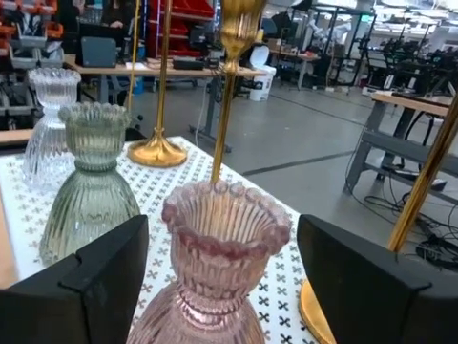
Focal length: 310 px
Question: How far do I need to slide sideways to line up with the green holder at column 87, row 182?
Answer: Left 7.0 centimetres

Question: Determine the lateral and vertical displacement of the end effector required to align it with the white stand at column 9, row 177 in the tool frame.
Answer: Left 17.1 centimetres, down 4.1 centimetres

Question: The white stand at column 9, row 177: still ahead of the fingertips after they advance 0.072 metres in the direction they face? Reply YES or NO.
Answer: YES

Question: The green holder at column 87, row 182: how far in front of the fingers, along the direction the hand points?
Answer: About 6.8 centimetres

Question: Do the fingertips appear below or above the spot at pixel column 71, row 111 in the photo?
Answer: Below

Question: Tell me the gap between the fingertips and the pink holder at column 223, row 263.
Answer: About 2.1 centimetres

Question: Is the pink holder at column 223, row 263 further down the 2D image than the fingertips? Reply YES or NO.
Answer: YES

